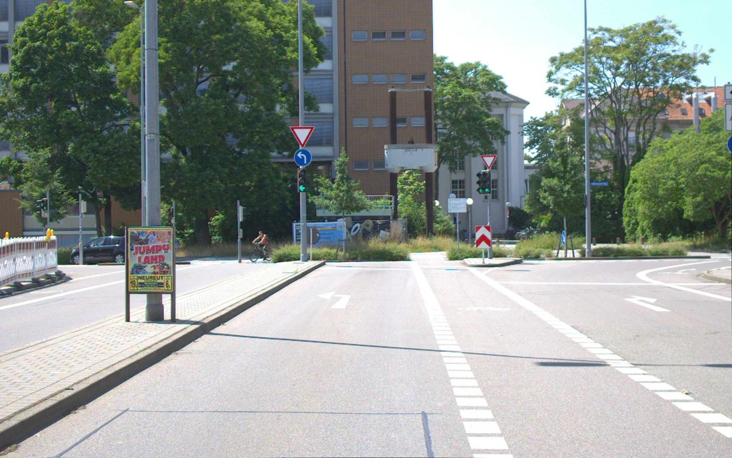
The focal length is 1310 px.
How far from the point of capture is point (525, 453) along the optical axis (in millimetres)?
8679

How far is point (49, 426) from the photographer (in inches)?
368

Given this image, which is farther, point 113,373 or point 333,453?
point 113,373

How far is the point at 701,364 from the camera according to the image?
14560 millimetres

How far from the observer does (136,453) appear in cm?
861

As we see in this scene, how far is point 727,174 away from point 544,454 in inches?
2553

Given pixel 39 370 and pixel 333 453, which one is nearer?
pixel 333 453

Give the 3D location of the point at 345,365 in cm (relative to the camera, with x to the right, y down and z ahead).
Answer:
(-19, 149, 1388)

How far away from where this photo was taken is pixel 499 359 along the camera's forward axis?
14.9 meters

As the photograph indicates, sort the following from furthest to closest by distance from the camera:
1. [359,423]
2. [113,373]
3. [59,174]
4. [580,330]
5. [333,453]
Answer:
1. [59,174]
2. [580,330]
3. [113,373]
4. [359,423]
5. [333,453]

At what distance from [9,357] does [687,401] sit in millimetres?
7417

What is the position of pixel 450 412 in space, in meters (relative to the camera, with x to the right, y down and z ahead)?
(0.70, 1.51, 10.57)

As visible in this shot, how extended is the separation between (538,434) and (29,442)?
3.58 metres

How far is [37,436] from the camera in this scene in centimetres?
901

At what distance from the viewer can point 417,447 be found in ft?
29.4

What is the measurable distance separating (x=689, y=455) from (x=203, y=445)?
3.26 m

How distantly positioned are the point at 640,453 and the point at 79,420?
4196 millimetres

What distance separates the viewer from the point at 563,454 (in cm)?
873

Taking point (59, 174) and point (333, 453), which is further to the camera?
point (59, 174)

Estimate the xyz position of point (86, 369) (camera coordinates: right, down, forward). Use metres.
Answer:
(-2.57, 1.33, 12.09)

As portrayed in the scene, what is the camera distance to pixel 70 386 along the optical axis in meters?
10.9

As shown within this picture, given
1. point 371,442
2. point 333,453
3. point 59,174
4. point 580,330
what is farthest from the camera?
point 59,174

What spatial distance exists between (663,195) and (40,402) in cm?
6832
